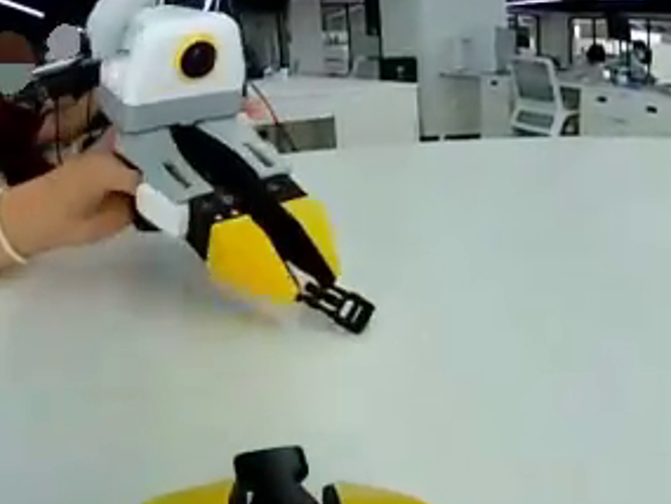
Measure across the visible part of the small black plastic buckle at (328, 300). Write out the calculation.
Real size ≈ 3.2 cm
Opposite edges: (303, 288), (369, 320)
Apparent size = √((369 - 303)² + (320 - 288)²) = 73 px
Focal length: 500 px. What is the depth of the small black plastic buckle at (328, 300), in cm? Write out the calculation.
Depth = focal length · real size / apparent size = 500 · 3.2 / 73 = 21.9 cm
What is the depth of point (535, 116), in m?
2.840
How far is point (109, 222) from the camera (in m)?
0.288
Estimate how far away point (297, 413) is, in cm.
16.7
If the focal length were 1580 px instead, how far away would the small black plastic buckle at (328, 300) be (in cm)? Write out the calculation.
Depth = focal length · real size / apparent size = 1580 · 3.2 / 73 = 69.3 cm
